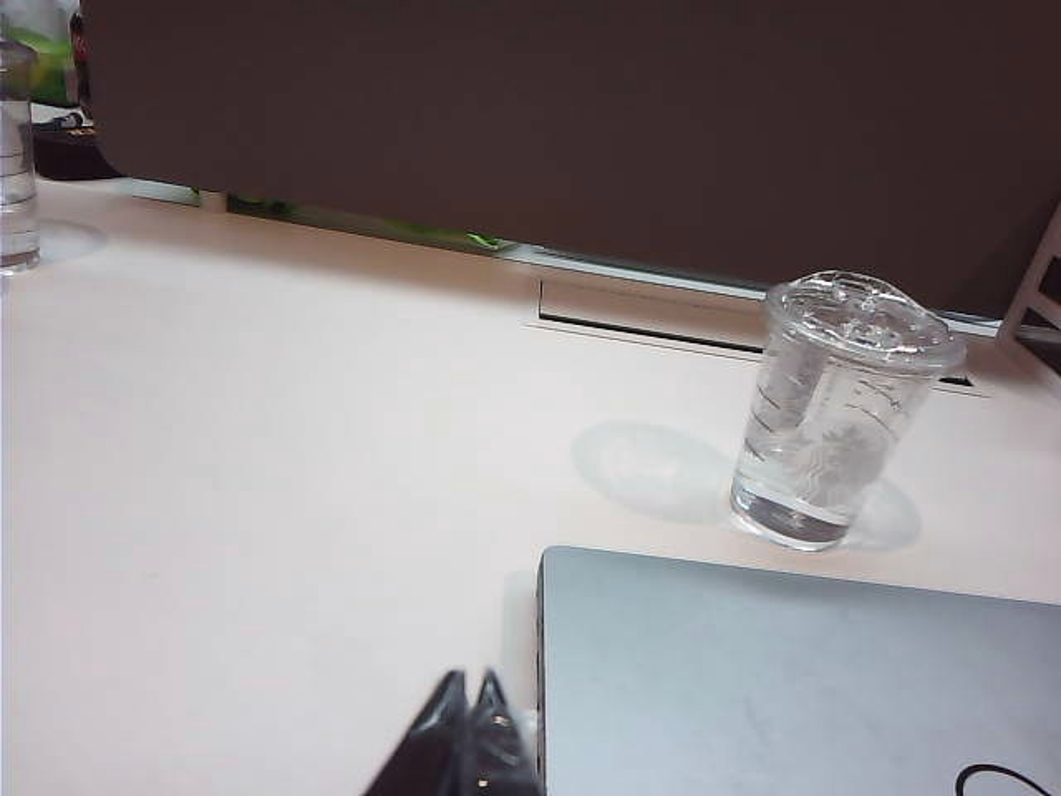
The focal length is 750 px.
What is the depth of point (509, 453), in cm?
43.4
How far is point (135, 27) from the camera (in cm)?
62.7
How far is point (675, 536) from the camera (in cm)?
39.2
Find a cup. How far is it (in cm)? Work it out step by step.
Position in the image: (836, 412)
Opposite edges: (737, 517), (895, 287)
Apparent size = √((895 - 737)² + (517 - 287)²) = 279 px
Real size ≈ 14.3 cm
Distance = focal length · real size / apparent size = 750 · 14.3 / 279 = 38.4 cm
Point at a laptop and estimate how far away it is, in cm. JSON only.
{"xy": [794, 682], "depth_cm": 29.3}
